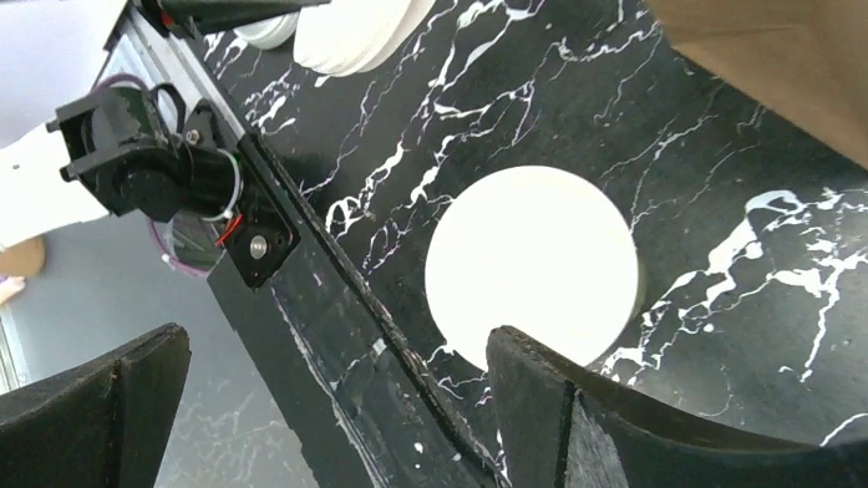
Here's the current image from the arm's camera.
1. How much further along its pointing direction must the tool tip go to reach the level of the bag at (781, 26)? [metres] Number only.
0.11
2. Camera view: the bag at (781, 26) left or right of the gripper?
right
